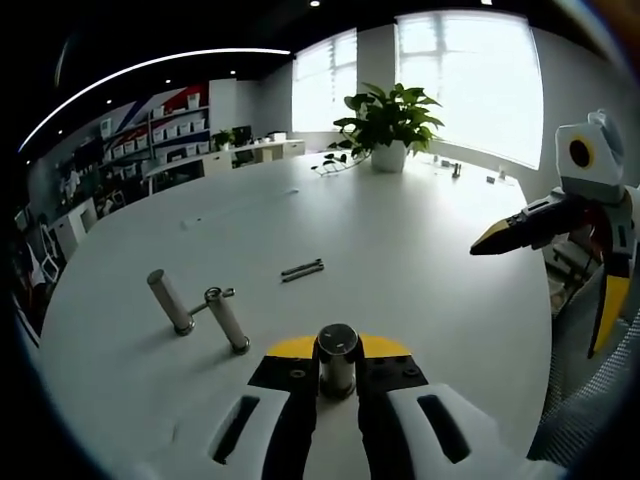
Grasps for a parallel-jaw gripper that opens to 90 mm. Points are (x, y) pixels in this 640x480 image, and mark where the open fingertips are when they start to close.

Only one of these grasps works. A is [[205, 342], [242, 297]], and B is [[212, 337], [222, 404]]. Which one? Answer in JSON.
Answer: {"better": "A", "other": "finger_hits_object"}

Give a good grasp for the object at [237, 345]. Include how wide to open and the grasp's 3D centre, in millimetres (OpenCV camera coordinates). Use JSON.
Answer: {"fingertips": [[225, 349], [229, 298]], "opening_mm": 51, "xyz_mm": [-80, 58, 137]}

